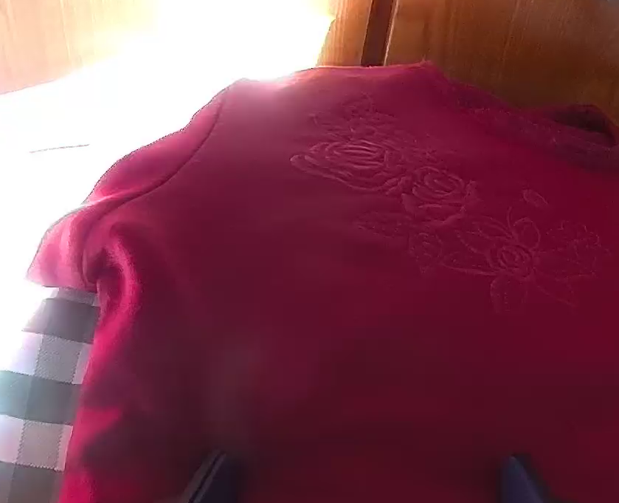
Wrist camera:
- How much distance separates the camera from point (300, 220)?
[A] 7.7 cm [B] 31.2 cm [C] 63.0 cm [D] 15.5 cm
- D
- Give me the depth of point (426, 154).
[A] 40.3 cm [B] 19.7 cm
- B
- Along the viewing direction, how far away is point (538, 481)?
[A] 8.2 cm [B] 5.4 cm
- A
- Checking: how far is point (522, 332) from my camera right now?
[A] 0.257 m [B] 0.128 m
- B
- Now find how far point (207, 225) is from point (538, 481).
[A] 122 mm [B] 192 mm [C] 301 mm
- A
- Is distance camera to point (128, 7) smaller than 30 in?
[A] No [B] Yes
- B
